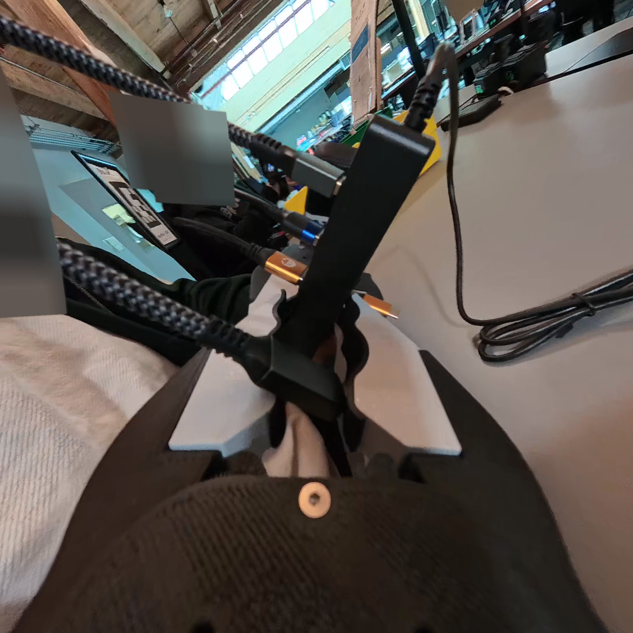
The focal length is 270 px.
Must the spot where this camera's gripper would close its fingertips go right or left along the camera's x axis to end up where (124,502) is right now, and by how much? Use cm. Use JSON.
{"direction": "left", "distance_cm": 3.8}

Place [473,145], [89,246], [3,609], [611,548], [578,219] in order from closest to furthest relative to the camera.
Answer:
[611,548]
[3,609]
[578,219]
[89,246]
[473,145]

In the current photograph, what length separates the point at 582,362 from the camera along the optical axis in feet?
0.490

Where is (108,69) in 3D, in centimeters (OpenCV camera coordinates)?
(-7.9, -9.4, 10.1)

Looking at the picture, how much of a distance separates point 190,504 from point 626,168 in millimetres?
385

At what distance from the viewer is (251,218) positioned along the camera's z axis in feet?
3.517

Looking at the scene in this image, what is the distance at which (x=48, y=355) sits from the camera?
0.217 metres

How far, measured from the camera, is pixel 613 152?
256mm

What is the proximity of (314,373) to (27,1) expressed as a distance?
237.0 centimetres

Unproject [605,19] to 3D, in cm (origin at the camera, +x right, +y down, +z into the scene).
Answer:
(169.5, -174.4, 156.0)

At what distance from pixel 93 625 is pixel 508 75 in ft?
2.917

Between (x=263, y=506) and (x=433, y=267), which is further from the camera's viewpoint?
(x=433, y=267)

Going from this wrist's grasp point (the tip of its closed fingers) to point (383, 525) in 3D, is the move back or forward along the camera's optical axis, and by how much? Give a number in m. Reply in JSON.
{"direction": "back", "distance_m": 0.106}

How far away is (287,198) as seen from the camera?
3.643 ft

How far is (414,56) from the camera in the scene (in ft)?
4.341

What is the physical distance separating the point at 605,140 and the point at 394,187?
1.185 feet

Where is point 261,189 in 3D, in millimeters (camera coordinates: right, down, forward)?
(-227, -524, 1092)

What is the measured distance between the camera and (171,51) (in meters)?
4.720

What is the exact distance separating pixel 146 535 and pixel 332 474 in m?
0.175

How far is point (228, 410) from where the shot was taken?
2.79 inches

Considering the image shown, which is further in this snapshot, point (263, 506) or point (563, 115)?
point (563, 115)

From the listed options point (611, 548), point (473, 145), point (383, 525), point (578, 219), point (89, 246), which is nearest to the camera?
point (383, 525)

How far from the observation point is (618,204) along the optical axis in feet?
0.689

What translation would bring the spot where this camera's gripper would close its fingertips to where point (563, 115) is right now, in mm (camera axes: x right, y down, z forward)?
(343, -264, 215)

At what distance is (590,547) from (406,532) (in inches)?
4.78

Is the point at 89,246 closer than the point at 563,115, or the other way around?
the point at 89,246

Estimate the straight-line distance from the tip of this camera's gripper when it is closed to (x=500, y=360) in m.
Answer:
0.131
